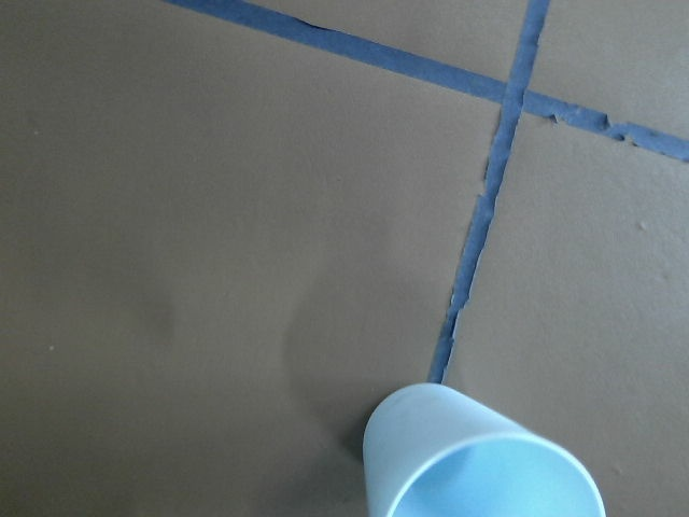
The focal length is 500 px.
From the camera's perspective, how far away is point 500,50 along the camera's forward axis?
8.99 inches

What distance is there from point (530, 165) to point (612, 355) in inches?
4.08

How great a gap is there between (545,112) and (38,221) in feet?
0.755

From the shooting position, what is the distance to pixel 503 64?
0.751ft

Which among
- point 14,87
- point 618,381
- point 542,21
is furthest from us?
point 618,381

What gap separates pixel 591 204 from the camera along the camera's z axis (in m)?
0.240

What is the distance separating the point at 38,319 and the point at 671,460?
0.314 m

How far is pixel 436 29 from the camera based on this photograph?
22.4cm

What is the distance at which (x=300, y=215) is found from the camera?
0.735ft

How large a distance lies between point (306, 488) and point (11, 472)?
130 mm

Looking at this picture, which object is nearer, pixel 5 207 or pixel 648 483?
pixel 5 207

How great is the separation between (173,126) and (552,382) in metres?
0.213

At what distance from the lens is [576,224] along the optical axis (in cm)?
24.0

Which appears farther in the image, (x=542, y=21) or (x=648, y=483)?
(x=648, y=483)

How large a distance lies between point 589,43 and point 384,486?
214 millimetres

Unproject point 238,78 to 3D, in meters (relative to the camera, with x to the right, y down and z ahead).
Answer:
(-0.046, -0.079, 0.216)

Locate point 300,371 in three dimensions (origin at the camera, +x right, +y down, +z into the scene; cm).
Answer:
(-2.0, 5.0, 23.0)

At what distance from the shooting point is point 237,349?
0.226 m

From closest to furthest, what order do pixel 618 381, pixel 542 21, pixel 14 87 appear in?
pixel 14 87 < pixel 542 21 < pixel 618 381

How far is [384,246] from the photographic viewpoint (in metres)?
0.230

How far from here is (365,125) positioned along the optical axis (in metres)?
0.224

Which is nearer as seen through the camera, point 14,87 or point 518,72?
point 14,87

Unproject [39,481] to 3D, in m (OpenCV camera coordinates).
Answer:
(-0.135, 0.098, 0.220)
